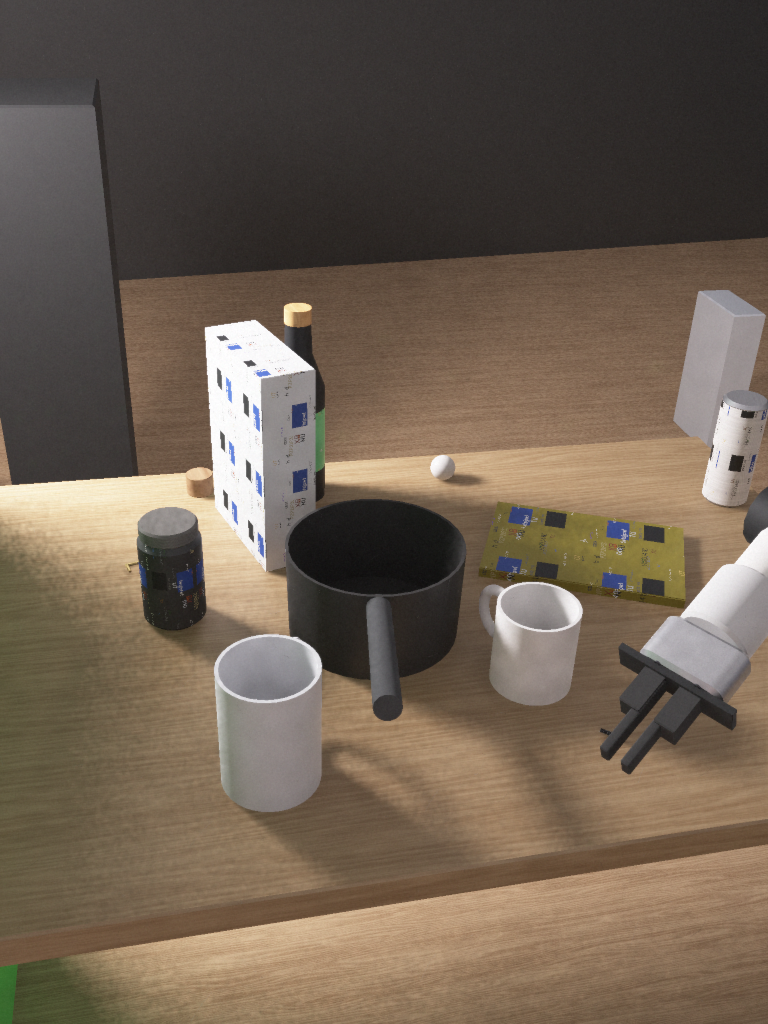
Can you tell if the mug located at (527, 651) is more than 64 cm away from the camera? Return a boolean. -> True
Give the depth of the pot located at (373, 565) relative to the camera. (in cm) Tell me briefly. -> Maybe 107.0 cm.
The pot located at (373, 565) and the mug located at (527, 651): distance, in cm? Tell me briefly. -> Just about 23.5 cm.
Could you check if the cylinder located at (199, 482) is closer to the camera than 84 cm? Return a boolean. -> False
